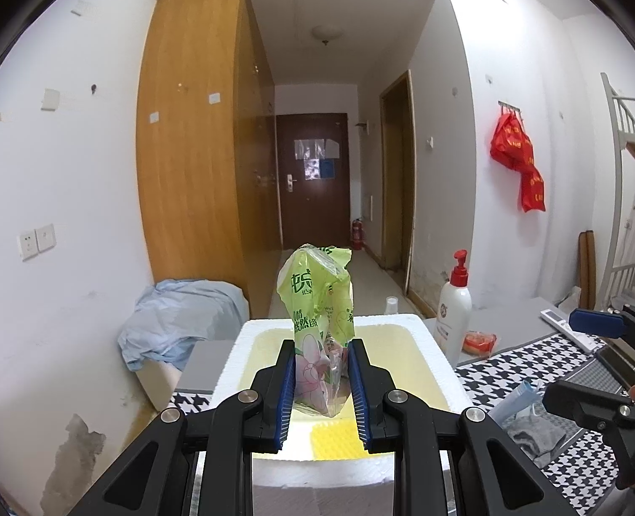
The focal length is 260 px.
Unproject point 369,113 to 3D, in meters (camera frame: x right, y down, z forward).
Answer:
(0.652, -1.862, 2.897)

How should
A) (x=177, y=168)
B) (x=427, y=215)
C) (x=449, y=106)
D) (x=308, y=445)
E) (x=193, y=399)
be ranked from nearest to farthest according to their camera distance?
1. (x=308, y=445)
2. (x=193, y=399)
3. (x=177, y=168)
4. (x=449, y=106)
5. (x=427, y=215)

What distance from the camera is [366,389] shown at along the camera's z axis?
0.081m

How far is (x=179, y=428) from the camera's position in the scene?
0.189ft

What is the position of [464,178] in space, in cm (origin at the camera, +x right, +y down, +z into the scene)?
(85.1, -48.3, 129.5)

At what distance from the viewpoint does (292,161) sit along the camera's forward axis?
11.678 ft

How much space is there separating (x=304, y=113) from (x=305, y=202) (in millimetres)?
1353

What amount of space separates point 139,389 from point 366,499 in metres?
1.379

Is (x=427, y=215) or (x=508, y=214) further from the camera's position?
(x=427, y=215)

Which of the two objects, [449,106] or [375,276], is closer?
[449,106]

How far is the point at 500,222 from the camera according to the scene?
125.1cm

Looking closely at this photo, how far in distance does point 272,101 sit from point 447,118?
2.538m

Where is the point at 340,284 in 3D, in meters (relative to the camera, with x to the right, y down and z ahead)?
(0.011, 0.013, 0.126)

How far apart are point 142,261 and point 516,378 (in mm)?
1597

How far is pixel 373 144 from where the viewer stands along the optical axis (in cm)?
290.7

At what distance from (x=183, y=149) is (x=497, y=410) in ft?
4.892

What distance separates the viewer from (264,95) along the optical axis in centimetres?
219.7

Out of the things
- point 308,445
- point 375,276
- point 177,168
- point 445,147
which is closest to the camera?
point 308,445

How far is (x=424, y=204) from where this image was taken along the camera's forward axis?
185.6 cm

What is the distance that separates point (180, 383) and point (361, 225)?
3556 mm

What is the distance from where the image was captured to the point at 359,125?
3151 mm

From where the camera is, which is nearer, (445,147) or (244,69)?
(244,69)

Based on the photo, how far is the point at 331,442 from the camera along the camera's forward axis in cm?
23.3
